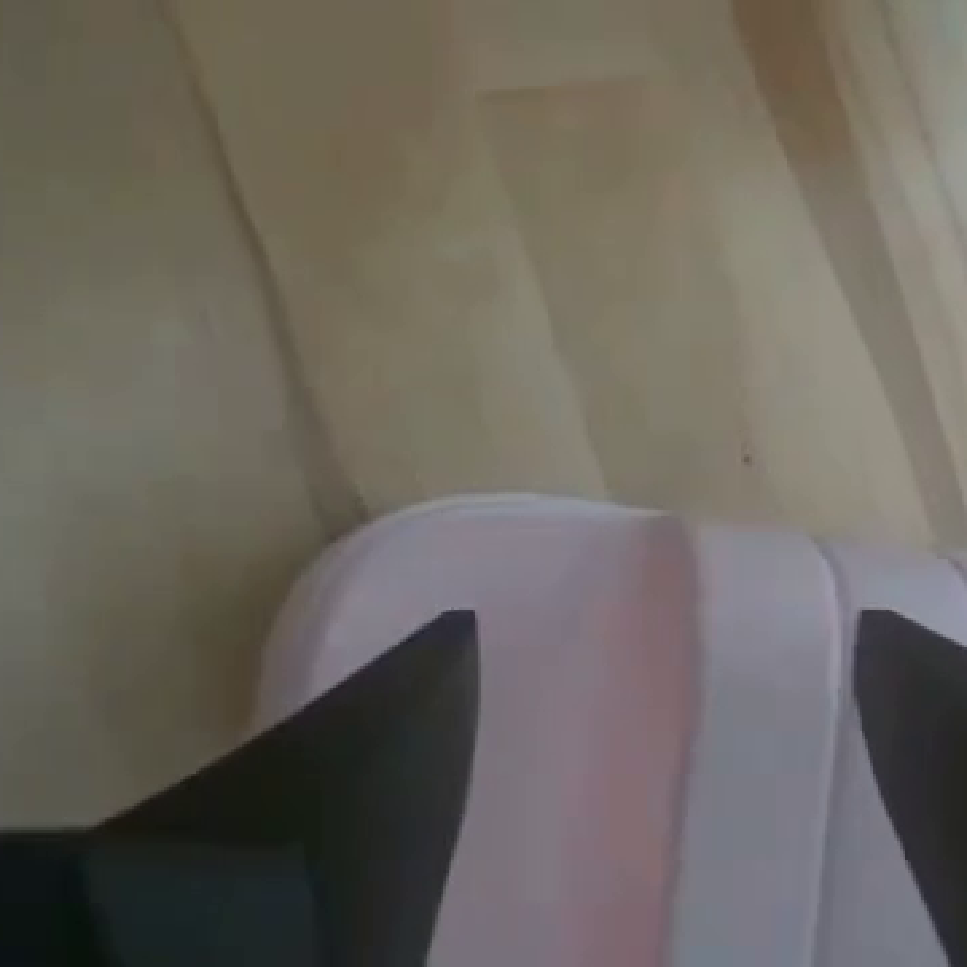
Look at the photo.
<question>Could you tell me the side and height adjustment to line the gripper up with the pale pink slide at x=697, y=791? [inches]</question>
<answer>right 0.1 inches, down 0.8 inches</answer>
